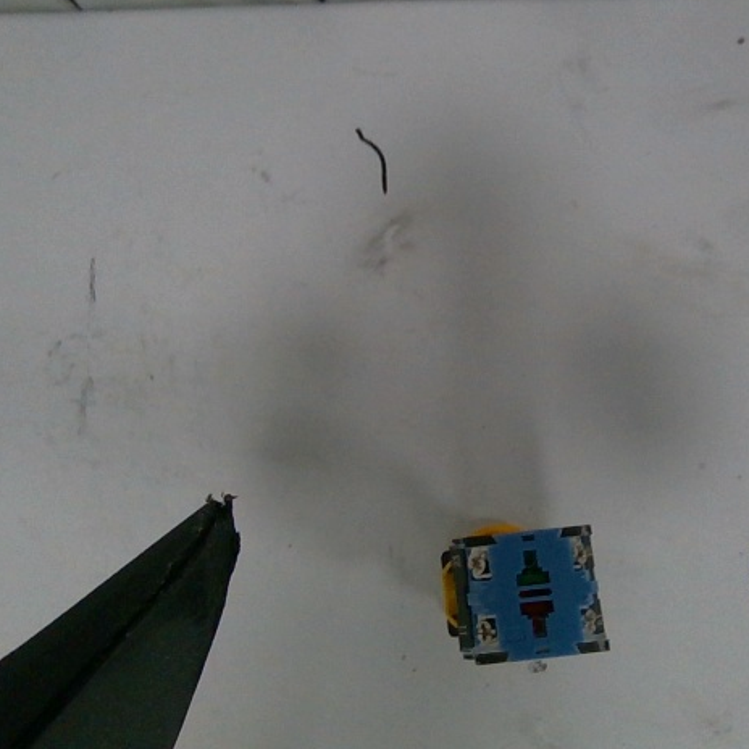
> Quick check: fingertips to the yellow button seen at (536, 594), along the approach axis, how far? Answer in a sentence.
Depth-wise, along the approach, the yellow button seen at (536, 594) lies in front of the fingers by 31 mm.
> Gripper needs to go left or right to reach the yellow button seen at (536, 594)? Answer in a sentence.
To center on the yellow button seen at (536, 594), the arm must translate right.
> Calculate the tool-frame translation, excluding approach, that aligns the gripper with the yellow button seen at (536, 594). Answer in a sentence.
Aligning the claw with the yellow button seen at (536, 594) in the end effector's frame takes 17 mm to the right and 56 mm down.
